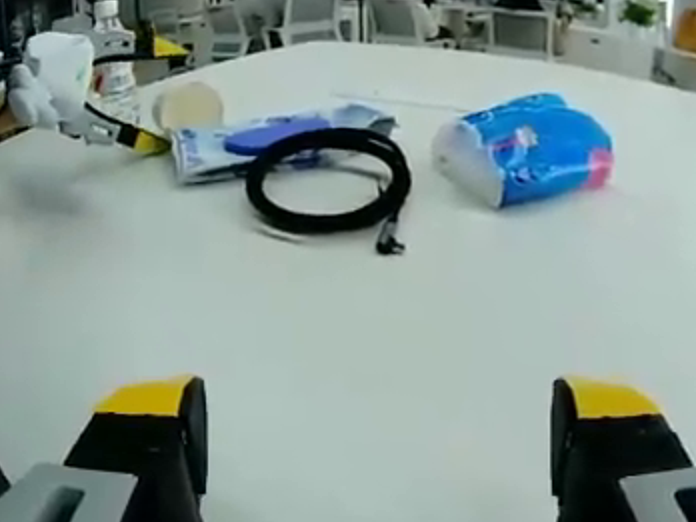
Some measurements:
Range to the spot at column 443, row 415? -> Approximately 6.5 inches.
distance camera the spot at column 563, row 309 -> Approximately 8.2 inches.
From the camera, how far is the spot at column 503, row 367? -> Approximately 7.2 inches.
